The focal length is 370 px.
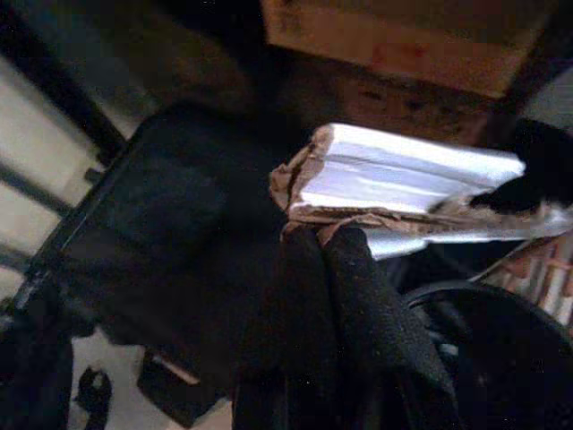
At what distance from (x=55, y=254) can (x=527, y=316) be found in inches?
23.83

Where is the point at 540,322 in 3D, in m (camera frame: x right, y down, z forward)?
(0.291, 0.127, 0.417)

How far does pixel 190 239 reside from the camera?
465 mm

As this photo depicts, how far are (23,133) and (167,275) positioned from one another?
0.420m

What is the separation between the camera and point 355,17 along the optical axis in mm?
310

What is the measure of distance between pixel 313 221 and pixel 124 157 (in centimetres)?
48.8

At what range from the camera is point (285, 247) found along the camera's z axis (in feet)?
0.286

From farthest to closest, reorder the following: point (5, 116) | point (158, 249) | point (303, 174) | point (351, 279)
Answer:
point (5, 116) → point (158, 249) → point (303, 174) → point (351, 279)

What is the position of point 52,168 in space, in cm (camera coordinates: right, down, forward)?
(-45.9, -8.5, 69.4)

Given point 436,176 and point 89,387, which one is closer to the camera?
point 436,176

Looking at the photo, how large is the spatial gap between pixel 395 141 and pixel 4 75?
71.9 centimetres

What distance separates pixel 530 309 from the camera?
0.413 m

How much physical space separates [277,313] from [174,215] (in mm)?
443

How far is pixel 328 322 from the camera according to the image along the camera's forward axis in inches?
2.49

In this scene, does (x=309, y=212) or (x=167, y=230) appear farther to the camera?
(x=167, y=230)

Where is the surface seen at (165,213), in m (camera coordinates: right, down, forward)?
(-0.167, 0.001, 0.484)

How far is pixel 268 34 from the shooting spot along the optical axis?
1.254 feet

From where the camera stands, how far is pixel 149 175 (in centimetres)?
50.4

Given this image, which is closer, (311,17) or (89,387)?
(311,17)

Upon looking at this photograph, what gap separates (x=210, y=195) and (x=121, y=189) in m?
0.131

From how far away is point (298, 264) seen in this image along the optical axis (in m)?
0.075

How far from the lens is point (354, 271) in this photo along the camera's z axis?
0.234ft

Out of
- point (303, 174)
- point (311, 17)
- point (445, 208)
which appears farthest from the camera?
point (311, 17)
